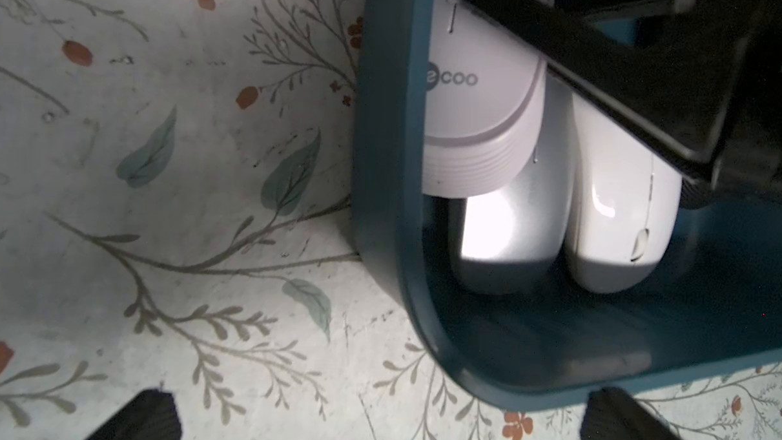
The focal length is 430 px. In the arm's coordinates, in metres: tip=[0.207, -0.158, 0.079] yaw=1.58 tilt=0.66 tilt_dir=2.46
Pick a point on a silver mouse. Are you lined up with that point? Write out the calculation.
Silver mouse: at (506, 232)
Spot straight below the gripper: (290, 318)
Offset right in the image ≈ 0.077 m
Offset up in the image ≈ 0.027 m
Image right, in the arm's axes = (cos(yaw), sin(yaw)) = (cos(1.58), sin(1.58)) = (-0.009, 1.000)
Image up, in the arm's axes = (-sin(yaw), cos(yaw)) = (-1.000, -0.009)
Move = offset right * image right + offset up * image up = 0.077 * (-0.009, 1.000) + 0.027 * (-1.000, -0.009) = (-0.028, 0.077) m
New position = tip + move = (0.207, -0.158) + (-0.028, 0.077) = (0.179, -0.081) m
Length of the move = sqrt((-0.028)^2 + 0.077^2) = 0.082 m
Lined up (within 0.02 m)? 0.082 >= 0.02, so no
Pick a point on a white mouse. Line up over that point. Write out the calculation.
White mouse: at (486, 98)
Spot straight below the gripper: (290, 318)
Offset right in the image ≈ 0.045 m
Offset up in the image ≈ 0.070 m
Image right, in the arm's axes = (cos(yaw), sin(yaw)) = (cos(1.58), sin(1.58)) = (-0.009, 1.000)
Image up, in the arm's axes = (-sin(yaw), cos(yaw)) = (-1.000, -0.009)
Move = offset right * image right + offset up * image up = 0.045 * (-0.009, 1.000) + 0.070 * (-1.000, -0.009) = (-0.070, 0.044) m
New position = tip + move = (0.207, -0.158) + (-0.070, 0.044) = (0.137, -0.114) m
Length of the move = sqrt((-0.070)^2 + 0.044^2) = 0.083 m
Lined up before the move (within 0.02 m)? 0.083 >= 0.02, so no
